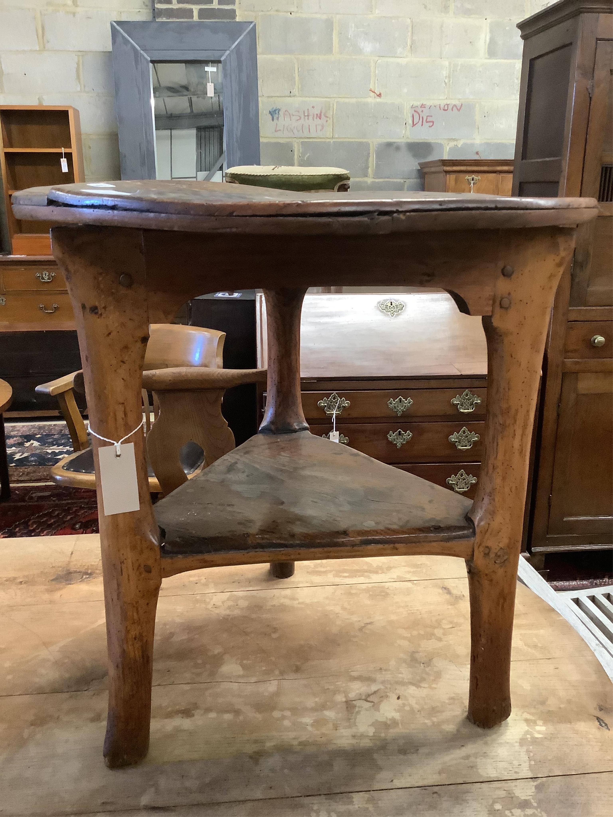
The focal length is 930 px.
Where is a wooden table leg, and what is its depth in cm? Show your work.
Position in the image: (114, 419)
Edge pixels: (101, 231), (134, 762)
Size in pixels = √((134 - 101)² + (762 - 231)²) = 532 px
Real size ≈ 57.2 cm
Distance = focal length × real size / size in pixels = 930 × 57.2 / 532 = 100.0 cm
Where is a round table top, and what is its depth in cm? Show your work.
Position in the image: (286, 209)
Edge pixels: (12, 201), (597, 213)
Size in pixels = √((597 - 12)² + (213 - 201)²) = 585 px
Real size ≈ 55.7 cm
Distance = focal length × real size / size in pixels = 930 × 55.7 / 585 = 88.5 cm
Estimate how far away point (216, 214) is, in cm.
86.5
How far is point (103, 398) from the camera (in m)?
0.993
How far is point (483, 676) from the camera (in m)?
1.139
